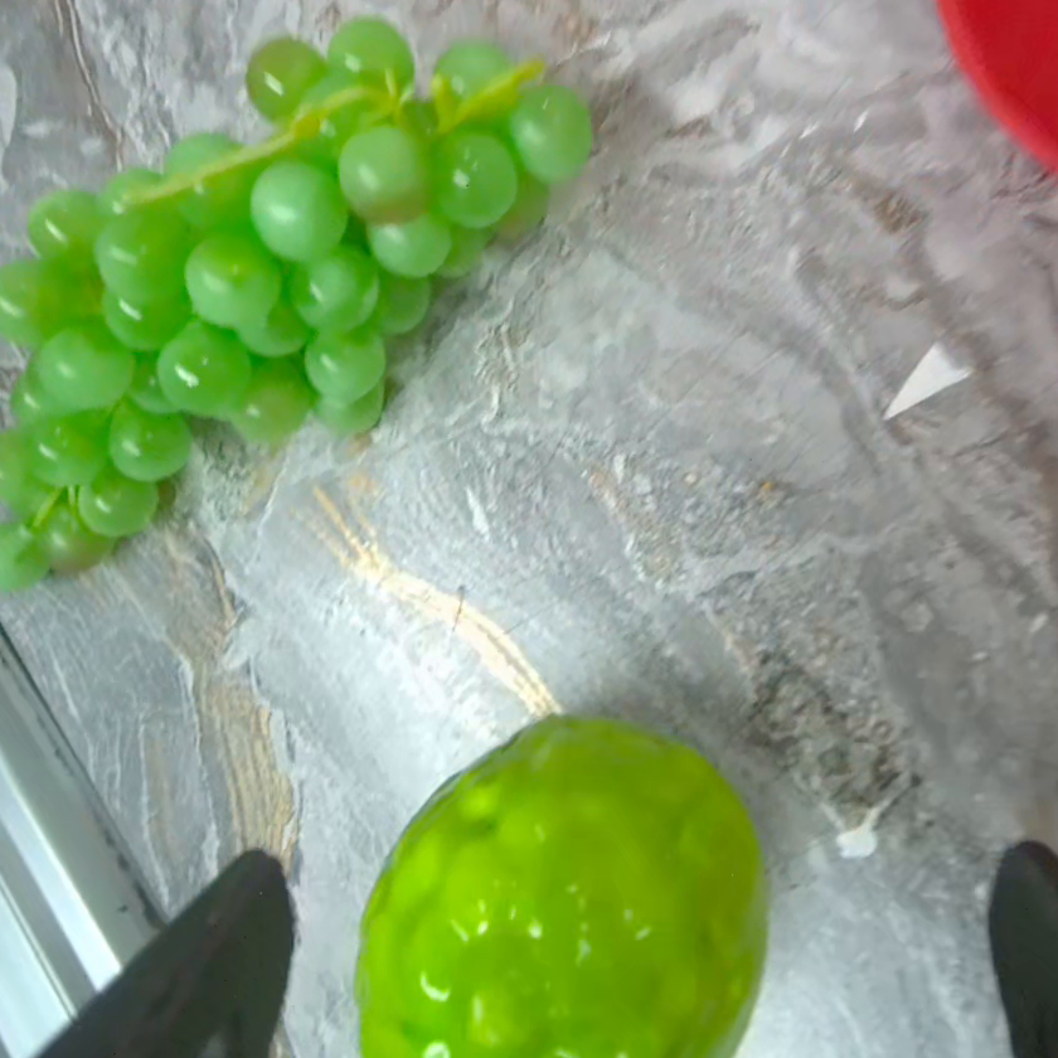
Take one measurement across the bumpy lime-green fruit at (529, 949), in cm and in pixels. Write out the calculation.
Real span ≈ 6.8 cm
Opposite edges: (360, 949), (763, 949)
Span in pixels = 763 − 360 = 403 px
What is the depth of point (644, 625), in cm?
20.2
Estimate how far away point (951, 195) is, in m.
0.201
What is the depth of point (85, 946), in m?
0.223
